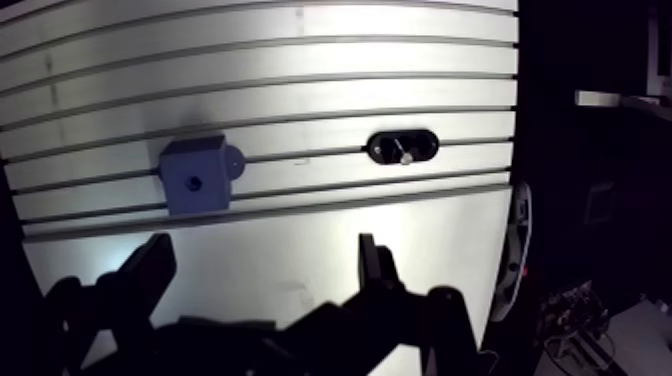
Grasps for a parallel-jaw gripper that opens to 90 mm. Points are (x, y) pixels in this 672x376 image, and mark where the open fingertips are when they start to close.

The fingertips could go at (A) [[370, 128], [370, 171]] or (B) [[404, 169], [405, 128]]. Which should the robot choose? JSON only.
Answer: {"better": "B", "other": "slips"}

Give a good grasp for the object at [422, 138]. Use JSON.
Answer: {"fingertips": [[405, 170], [412, 127]]}

